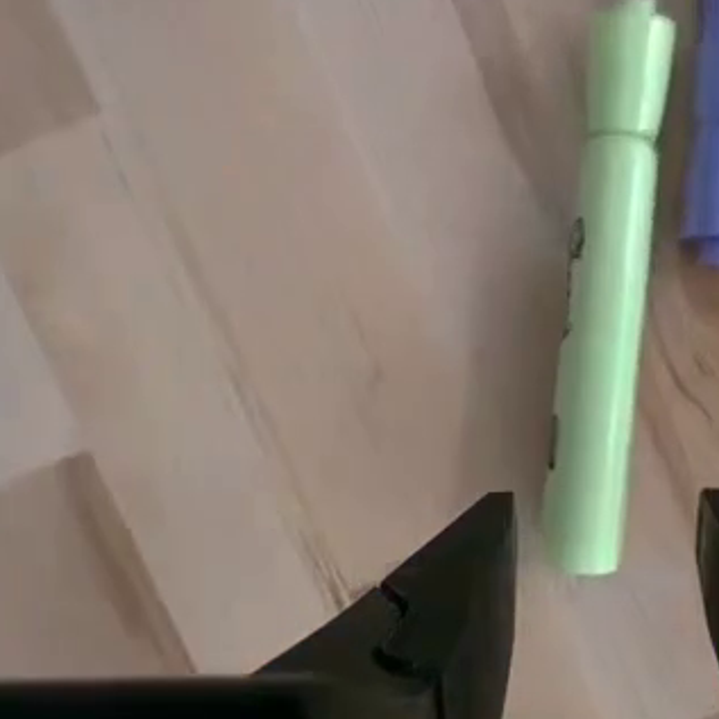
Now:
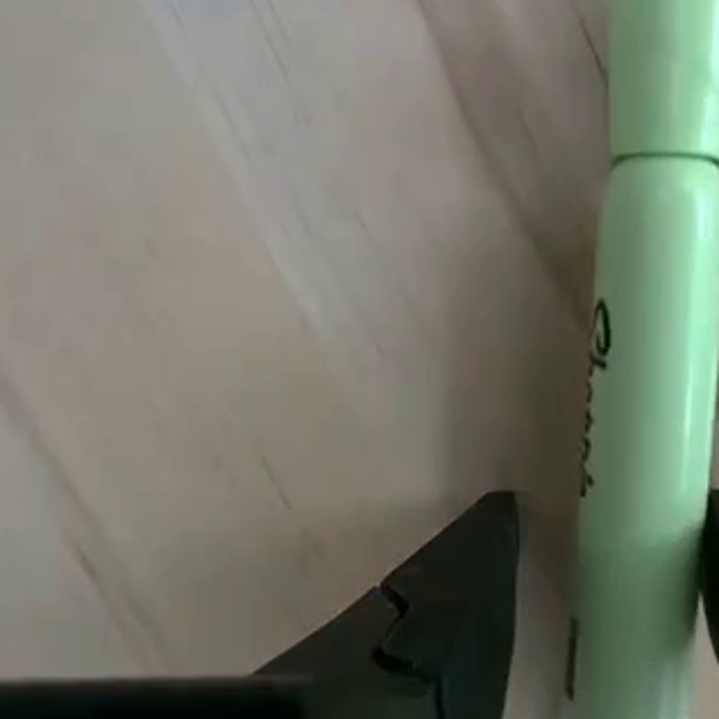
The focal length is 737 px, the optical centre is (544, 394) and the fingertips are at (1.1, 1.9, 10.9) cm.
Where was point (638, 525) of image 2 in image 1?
[595, 365]
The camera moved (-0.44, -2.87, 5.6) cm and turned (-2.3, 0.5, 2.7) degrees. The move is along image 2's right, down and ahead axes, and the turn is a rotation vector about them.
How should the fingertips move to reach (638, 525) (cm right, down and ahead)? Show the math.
In image 1: (595, 365)
Lens distortion: small
Corrected for the turn = (595, 365) rotated by (2.3, -0.5, -2.7) degrees = (587, 333)
Shift in y = 333 - 525 = -192 px
Pixels from centre = 333 - 394 = -61 px
Depth = (focal length · move down - pixels from centre · move ahead) / shift = (737 · (-2.87) - (-61) · 5.6) / (-192) = (-2115.19 - (-341.6)) / (-192) = -1773.59 / (-192) = 9.2 cm
Right of the camera = (x - centre x) · depth / focal length = (638 - 544) · 9.2 / 737 = 1.2 cm
Down from the camera = (y - centre y) · depth / focal length = (525 - 394) · 9.2 / 737 = 1.6 cm
From the fingertips = (right, down, depth) - fingertips = (1.2, 1.6, 9.2) - (1.1, 1.9, 10.9) = (0.1, -0.3, -1.7) cm
Between the fingers? yes
